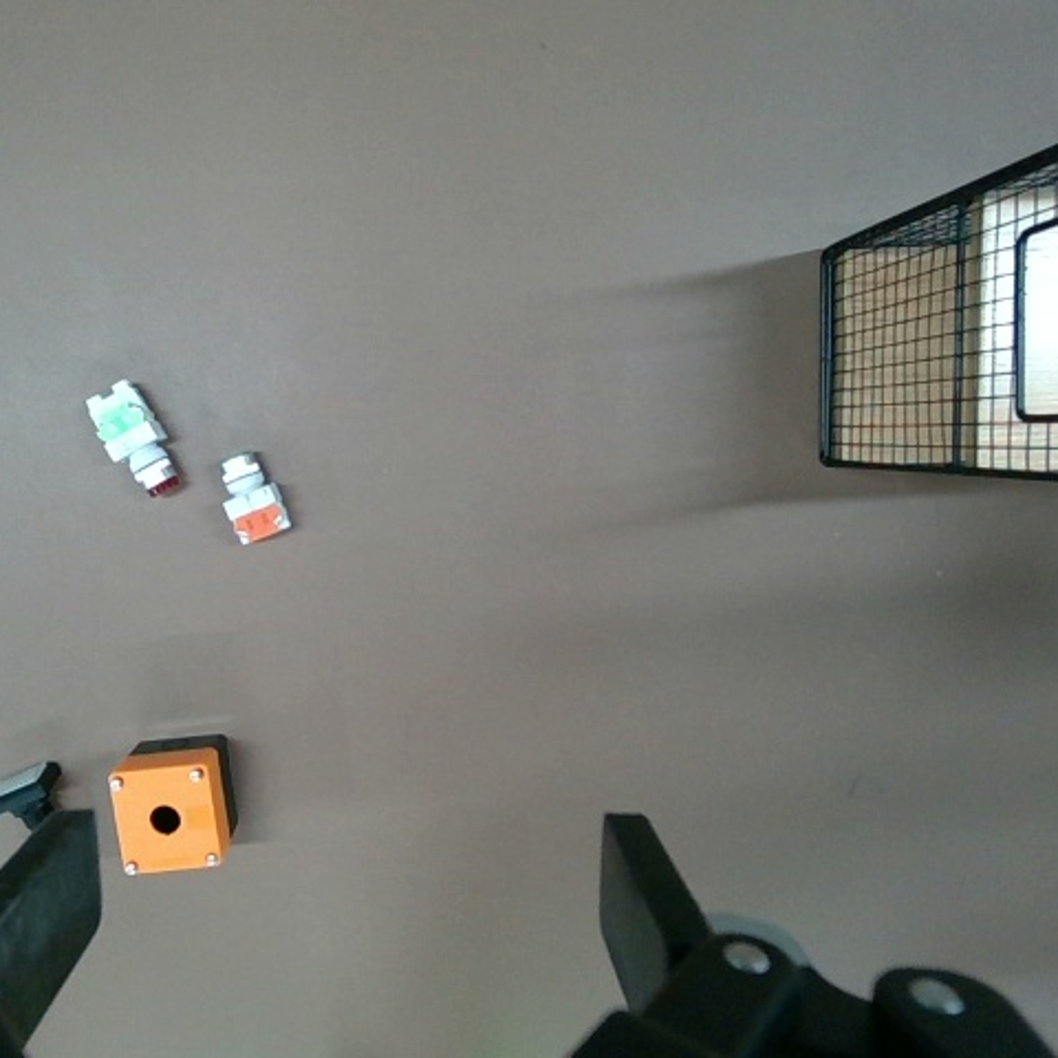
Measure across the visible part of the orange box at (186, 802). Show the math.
Actual span: about 8.3 cm
Edges: (115, 810), (233, 798)
Apparent span = sqrt((233 - 115)^2 + (810 - 798)^2) = 119 px
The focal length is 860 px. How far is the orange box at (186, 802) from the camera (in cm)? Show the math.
Depth = focal length * actual span / apparent span = 860 * 8.3 / 119 = 60.0 cm
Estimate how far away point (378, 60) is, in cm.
60.0
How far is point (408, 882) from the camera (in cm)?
67.6
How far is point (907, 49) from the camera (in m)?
0.597
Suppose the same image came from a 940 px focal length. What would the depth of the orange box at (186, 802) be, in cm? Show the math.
Depth = focal length * actual span / apparent span = 940 * 8.3 / 119 = 65.6 cm
